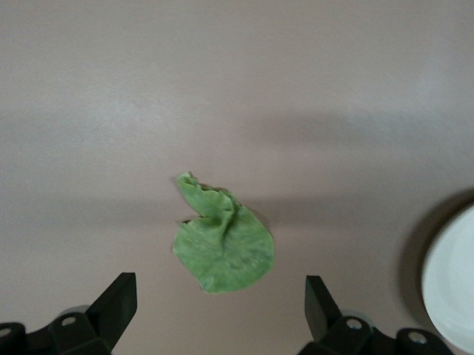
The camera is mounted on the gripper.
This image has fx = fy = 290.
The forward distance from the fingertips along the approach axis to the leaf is 6.0 inches.
